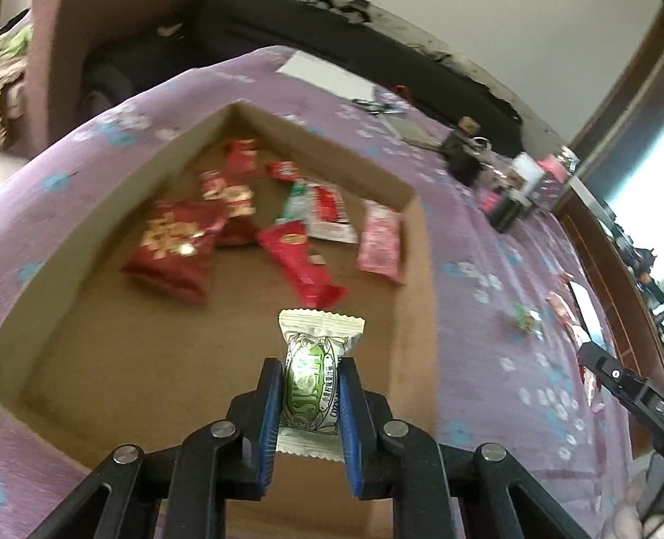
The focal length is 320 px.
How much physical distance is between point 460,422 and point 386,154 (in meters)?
0.354

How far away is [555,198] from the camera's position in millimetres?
509

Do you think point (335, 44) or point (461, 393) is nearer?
point (461, 393)

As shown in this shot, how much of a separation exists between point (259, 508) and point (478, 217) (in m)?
0.448

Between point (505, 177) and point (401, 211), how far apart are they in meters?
0.247

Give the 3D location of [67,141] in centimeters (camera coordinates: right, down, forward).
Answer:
(-22.0, -11.3, 18.9)

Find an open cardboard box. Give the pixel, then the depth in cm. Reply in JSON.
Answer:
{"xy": [104, 218], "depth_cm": 14.7}

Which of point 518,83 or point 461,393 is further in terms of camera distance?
point 518,83

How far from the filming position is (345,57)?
4.203 feet

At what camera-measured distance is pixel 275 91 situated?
41.1cm

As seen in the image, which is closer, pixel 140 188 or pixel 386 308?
pixel 140 188

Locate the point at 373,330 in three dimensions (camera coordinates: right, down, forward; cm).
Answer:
(2.9, 4.2, 22.0)

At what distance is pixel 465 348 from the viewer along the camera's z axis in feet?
0.852

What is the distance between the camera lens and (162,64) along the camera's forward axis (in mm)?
989

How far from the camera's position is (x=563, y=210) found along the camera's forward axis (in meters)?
1.337

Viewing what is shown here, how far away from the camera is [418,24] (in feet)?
4.251

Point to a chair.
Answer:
(57,45)

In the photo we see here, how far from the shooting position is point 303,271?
199 millimetres

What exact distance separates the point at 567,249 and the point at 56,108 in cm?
174.2
